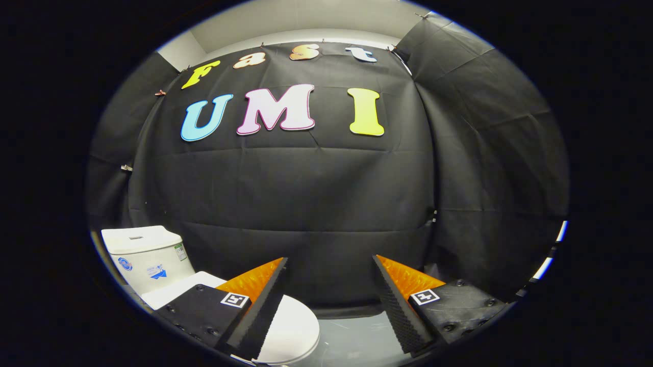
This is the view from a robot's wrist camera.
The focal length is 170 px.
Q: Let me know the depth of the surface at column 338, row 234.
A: 64.6 cm or so.
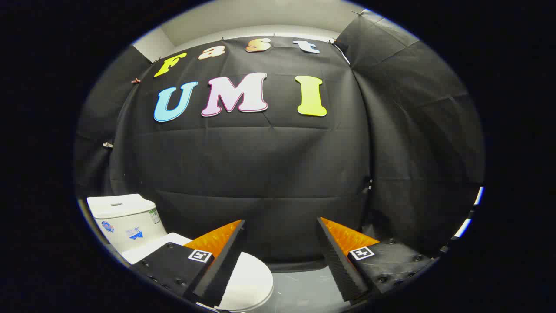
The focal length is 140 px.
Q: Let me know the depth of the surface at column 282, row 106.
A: 68.6 cm or so.
